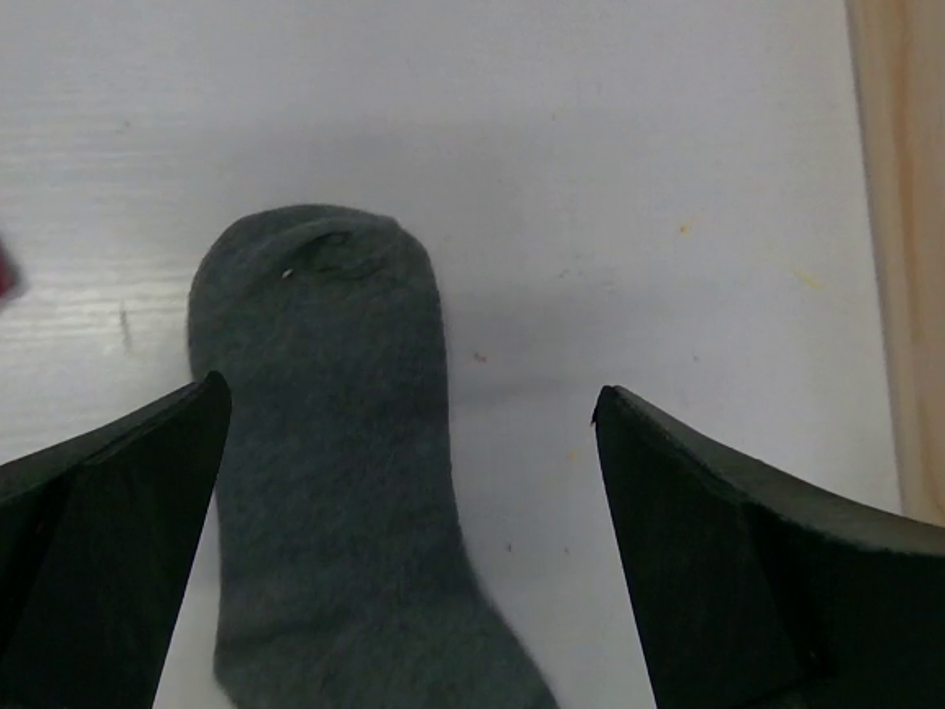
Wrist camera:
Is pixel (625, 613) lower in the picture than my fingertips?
Yes.
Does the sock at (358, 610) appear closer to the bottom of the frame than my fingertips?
Yes.
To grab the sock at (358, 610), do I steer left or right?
Left.
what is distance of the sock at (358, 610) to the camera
Approximately 226 mm.
